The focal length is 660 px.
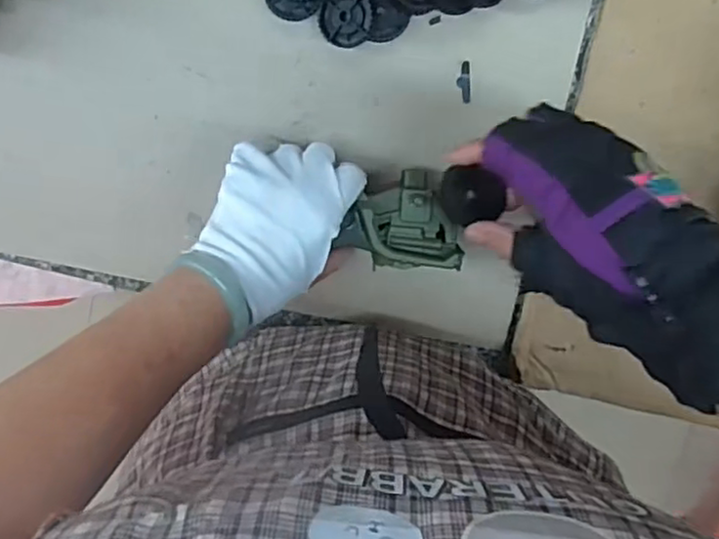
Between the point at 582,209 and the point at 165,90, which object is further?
the point at 165,90

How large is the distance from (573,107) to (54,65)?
1.333 feet

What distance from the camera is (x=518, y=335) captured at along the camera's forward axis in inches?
21.77

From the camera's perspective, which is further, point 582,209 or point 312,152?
point 312,152

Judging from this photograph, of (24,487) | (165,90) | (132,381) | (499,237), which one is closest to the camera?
(24,487)

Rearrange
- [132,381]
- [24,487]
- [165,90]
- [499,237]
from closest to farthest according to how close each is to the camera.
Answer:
[24,487]
[132,381]
[499,237]
[165,90]

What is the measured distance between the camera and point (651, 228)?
34.6 centimetres

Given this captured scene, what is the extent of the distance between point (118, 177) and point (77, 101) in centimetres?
7.0

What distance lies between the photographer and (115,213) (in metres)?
0.514

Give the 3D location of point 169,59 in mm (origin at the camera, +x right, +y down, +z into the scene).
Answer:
(-149, -165, 487)

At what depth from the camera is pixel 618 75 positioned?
50.6cm

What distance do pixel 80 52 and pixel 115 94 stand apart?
0.043 m

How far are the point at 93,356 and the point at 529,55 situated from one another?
1.244 ft

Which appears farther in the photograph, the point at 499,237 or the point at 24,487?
the point at 499,237

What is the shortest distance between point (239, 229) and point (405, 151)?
159 mm

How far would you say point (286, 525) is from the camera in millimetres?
199

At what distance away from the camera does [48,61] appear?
485 millimetres

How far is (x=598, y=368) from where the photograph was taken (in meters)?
0.560

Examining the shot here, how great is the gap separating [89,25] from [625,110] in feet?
1.367

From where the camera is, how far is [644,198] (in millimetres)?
350

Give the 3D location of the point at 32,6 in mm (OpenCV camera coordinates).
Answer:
(-255, -206, 470)

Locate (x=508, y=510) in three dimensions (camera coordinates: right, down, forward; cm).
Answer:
(4.3, 7.1, 21.0)

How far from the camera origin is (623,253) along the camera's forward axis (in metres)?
0.344
